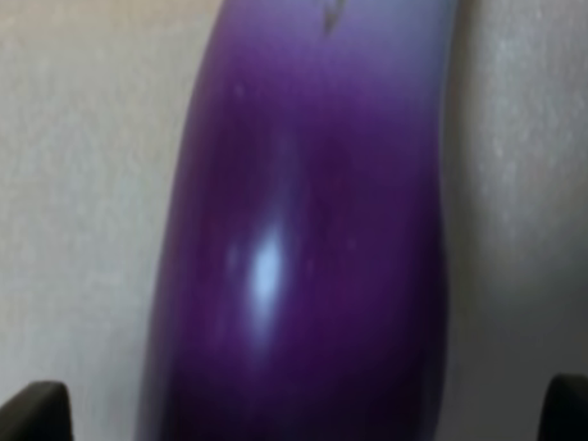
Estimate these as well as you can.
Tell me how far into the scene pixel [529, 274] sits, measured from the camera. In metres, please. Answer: About 0.158 m.
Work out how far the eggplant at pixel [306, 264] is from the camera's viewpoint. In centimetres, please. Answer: I'd estimate 10.7 cm.
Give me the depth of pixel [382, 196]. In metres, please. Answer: Close to 0.111 m.
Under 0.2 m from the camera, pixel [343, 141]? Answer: Yes
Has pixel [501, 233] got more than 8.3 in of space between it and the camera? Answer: No
